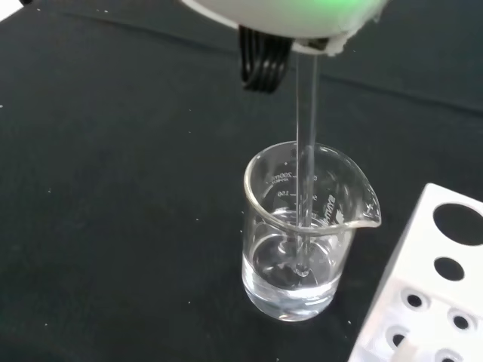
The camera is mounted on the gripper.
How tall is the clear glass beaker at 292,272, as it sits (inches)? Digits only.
3.8
